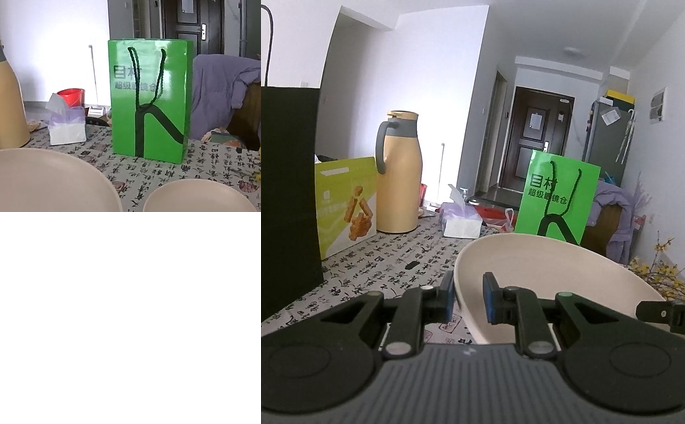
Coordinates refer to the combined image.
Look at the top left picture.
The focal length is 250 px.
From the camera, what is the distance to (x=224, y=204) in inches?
16.21

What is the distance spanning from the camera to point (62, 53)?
312.2 centimetres

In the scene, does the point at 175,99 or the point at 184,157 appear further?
the point at 184,157

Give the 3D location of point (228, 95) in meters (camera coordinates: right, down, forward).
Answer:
(0.462, -0.068, 1.120)

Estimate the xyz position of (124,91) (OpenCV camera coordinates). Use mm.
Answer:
(-15, -32, 562)

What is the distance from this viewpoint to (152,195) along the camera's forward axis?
0.412 m

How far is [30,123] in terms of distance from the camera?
80.4 centimetres

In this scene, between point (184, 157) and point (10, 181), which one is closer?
point (10, 181)

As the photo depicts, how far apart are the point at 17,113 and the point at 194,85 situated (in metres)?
0.811

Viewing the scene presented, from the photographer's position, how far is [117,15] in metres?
2.991

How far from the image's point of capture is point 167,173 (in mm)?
525

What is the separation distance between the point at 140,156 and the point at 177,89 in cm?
19.0

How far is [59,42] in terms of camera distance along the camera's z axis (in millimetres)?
3074

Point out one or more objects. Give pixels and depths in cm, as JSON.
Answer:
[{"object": "large cream plate", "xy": [7, 199], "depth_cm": 17.8}, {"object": "green bag", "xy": [150, 99], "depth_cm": 54.4}]

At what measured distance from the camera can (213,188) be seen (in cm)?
43.7

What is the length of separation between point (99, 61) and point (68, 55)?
44.3 cm

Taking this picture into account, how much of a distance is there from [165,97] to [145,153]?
0.146 m

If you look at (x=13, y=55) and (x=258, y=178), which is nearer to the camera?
(x=258, y=178)
